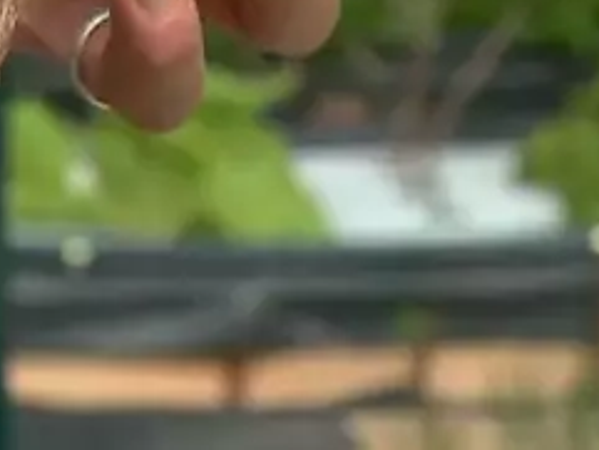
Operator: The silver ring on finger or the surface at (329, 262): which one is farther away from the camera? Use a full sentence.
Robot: From the camera's viewpoint, the farther of the silver ring on finger and the surface at (329, 262) is the surface at (329, 262).
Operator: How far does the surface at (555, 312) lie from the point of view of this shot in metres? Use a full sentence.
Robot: The depth of the surface at (555, 312) is 0.854 m.
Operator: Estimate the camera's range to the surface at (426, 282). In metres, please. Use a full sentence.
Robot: Relative to the camera, the surface at (426, 282) sits at a depth of 0.858 m.
